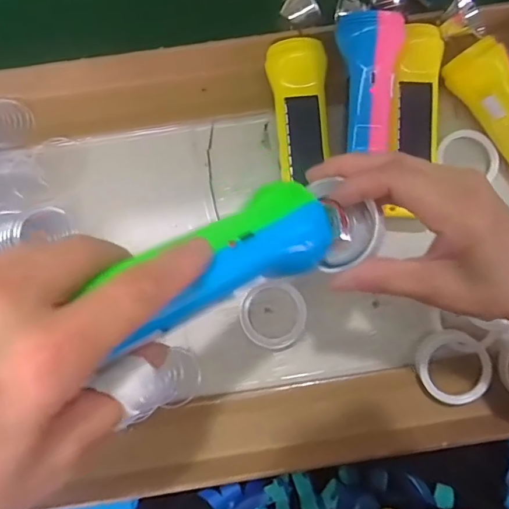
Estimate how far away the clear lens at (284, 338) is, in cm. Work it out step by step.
Edges: (273, 282), (273, 352)
True size ≈ 5.9 cm
Size in the image = 352 − 282 = 70 px
Focal length ≈ 460 px
Depth = focal length × true size / size in the image = 460 × 5.9 / 70 = 38.8 cm
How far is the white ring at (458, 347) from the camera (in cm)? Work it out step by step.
Edges: (414, 367), (492, 367)
True size ≈ 6.1 cm
Size in the image = 492 − 414 = 78 px
Depth = focal length × true size / size in the image = 460 × 6.1 / 78 = 36.0 cm
